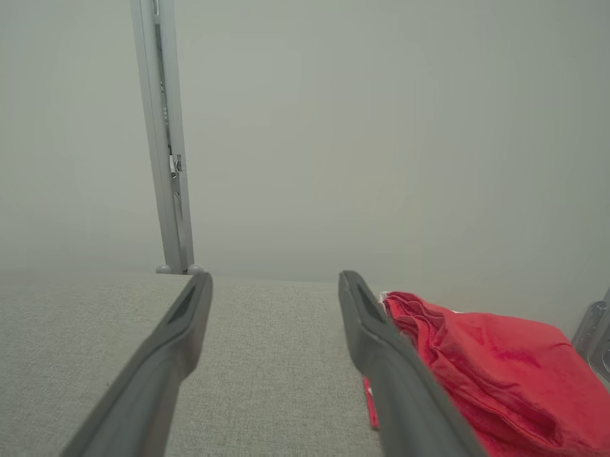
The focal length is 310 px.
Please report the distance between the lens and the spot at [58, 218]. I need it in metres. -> 0.636 metres
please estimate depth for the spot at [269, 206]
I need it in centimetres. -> 64.7 centimetres
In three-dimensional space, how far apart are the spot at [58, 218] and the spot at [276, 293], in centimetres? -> 58.0 centimetres
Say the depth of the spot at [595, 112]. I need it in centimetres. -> 57.9 centimetres
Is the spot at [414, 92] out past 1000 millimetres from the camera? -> no
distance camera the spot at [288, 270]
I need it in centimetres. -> 70.0 centimetres
